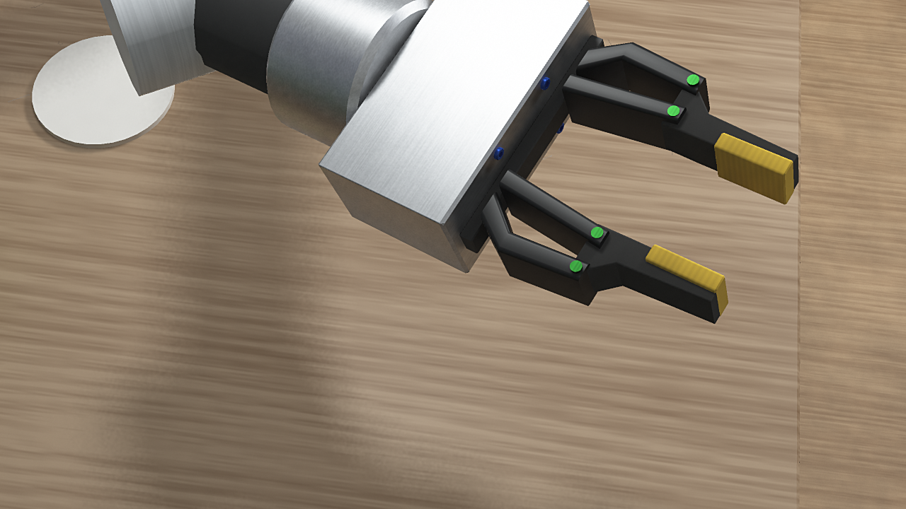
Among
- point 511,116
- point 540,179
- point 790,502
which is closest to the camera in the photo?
point 511,116

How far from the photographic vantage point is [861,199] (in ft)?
5.770

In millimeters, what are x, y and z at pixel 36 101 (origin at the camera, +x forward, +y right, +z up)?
(883, -266, 98)

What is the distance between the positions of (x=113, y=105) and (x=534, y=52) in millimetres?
431

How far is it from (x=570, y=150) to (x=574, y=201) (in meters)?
0.039

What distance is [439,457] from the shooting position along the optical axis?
758 millimetres

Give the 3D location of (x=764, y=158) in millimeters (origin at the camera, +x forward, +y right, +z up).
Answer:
(499, 113, 35)

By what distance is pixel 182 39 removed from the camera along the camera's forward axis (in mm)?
584

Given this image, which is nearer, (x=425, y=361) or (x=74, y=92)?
(x=425, y=361)

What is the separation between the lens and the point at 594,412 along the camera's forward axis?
77.4 cm

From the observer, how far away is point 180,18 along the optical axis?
1.901 ft

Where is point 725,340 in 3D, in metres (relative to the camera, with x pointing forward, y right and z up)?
(0.799, 0.157, -0.050)

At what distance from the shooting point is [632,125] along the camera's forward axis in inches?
20.94

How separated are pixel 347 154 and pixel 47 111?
0.415 metres

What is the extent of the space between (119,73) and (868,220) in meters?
1.125

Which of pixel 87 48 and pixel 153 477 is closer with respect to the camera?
pixel 153 477

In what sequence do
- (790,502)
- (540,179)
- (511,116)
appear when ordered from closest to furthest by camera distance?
(511,116), (790,502), (540,179)

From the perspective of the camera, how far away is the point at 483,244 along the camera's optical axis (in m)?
0.530

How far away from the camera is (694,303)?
49.1 centimetres

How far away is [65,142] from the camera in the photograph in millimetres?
870

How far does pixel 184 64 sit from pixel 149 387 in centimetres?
24.8

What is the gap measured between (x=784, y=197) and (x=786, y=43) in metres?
0.441

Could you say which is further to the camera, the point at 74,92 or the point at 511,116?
the point at 74,92
